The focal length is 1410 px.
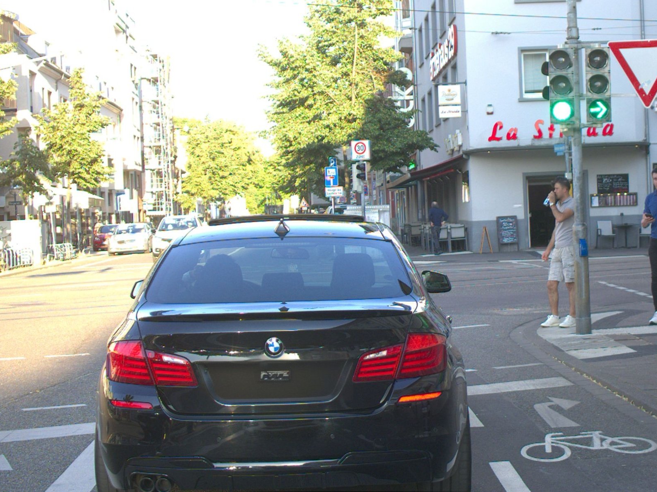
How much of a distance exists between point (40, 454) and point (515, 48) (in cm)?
3669

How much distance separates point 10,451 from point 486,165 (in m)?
35.9

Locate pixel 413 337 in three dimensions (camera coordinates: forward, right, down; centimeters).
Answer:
(619, 37, 40)

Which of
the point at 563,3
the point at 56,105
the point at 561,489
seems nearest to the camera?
the point at 561,489

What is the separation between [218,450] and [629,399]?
5198 millimetres

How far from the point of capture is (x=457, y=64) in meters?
50.4

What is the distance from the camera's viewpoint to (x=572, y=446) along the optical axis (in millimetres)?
8764

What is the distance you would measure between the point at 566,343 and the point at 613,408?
15.0 feet

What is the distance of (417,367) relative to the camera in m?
6.20

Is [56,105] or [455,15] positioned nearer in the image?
[455,15]

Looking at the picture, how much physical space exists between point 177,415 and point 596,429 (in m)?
3.95

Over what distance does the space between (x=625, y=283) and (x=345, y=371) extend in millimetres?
18471

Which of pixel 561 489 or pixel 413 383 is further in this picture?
pixel 561 489

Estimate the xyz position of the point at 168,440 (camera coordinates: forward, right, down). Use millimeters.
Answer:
(6127, -695, 843)

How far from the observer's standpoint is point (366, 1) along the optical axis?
48.0 metres

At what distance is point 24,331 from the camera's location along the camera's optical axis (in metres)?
17.9

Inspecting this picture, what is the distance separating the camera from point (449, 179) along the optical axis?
55.4 metres

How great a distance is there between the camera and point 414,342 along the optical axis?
6.16 meters

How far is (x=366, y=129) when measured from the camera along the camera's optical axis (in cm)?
4736

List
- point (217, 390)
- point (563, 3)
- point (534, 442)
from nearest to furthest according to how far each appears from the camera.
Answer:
point (217, 390), point (534, 442), point (563, 3)

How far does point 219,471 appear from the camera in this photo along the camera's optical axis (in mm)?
6074

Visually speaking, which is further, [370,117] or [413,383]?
[370,117]

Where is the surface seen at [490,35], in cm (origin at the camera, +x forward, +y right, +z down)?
(4417, 508, -657)
